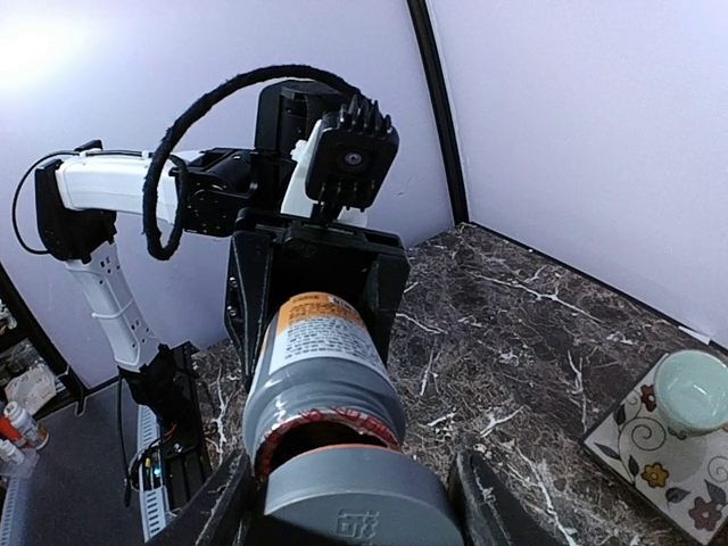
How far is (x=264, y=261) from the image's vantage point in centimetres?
19.2

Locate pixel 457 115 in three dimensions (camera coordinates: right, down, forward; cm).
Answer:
(23.9, -36.2, 81.9)

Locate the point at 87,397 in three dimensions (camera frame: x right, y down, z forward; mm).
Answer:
(-591, 274, 698)

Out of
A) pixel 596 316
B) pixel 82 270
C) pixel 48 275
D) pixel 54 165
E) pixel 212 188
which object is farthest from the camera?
pixel 48 275

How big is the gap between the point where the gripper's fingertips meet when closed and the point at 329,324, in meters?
0.058

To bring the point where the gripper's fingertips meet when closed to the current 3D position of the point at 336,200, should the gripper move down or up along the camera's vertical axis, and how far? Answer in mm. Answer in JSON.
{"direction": "up", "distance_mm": 88}

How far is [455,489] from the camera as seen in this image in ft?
0.271

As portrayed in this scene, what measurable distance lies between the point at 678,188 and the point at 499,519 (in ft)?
1.944

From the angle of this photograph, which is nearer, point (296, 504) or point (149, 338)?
point (296, 504)

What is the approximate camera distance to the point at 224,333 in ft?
2.680

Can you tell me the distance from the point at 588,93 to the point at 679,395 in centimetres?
45.7

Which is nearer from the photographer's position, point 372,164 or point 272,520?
point 272,520

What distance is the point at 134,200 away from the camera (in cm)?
32.8

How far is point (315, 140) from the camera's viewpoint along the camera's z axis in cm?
17.2

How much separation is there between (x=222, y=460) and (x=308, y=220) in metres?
0.447

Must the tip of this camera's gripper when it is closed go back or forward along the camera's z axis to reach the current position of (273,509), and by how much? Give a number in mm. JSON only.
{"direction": "back", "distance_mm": 27}

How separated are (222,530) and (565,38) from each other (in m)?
0.693

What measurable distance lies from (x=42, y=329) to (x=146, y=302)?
251 mm

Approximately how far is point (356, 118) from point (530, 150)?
638mm

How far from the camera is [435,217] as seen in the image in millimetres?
961

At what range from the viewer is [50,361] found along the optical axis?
0.646 m

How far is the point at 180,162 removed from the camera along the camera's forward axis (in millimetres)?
290

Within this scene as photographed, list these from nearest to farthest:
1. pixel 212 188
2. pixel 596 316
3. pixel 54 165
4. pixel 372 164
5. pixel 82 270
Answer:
pixel 372 164
pixel 212 188
pixel 54 165
pixel 82 270
pixel 596 316

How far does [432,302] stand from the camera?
0.701 meters

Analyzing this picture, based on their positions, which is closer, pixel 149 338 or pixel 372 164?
pixel 372 164

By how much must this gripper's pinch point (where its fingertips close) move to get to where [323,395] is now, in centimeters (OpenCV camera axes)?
(-0.8, -2.0, 0.4)

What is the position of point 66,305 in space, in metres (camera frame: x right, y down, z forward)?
(-0.583, 0.064, 0.644)
